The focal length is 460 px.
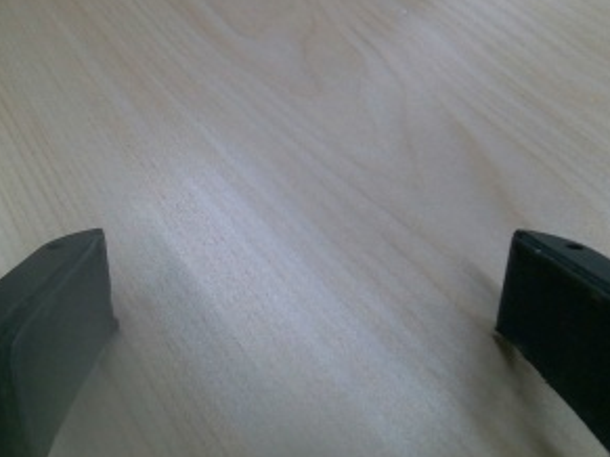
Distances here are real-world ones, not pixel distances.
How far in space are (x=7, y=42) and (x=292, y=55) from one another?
11.6cm

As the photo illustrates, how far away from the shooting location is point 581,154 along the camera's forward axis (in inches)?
6.22

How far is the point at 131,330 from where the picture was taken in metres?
0.121

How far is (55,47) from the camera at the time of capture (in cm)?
17.3

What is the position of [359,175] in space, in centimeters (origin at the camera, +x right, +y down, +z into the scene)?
(1.7, -1.7, 15.0)

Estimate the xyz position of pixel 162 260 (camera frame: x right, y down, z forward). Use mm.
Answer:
(-42, 10, 132)

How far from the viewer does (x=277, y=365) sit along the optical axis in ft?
0.392

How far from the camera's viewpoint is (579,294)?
81 millimetres

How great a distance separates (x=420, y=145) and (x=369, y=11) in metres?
0.071

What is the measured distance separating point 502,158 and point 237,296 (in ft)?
0.320

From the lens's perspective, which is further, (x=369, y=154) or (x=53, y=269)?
(x=369, y=154)

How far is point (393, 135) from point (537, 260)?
0.079m

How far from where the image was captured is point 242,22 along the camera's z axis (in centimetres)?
18.4

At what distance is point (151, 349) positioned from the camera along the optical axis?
119 millimetres

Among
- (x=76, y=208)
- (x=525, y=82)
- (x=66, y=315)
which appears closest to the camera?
(x=66, y=315)

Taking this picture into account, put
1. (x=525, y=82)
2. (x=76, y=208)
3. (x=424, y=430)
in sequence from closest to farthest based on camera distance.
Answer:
(x=424, y=430), (x=76, y=208), (x=525, y=82)

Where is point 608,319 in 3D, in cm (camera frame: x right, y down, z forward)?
(4.7, 1.4, 7.6)

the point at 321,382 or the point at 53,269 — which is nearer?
the point at 53,269

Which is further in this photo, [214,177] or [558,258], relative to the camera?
[214,177]

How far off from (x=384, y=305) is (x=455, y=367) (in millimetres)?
24

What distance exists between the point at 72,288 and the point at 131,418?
0.169ft

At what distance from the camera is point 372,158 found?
6.04 inches

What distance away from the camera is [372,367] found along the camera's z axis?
0.121 m
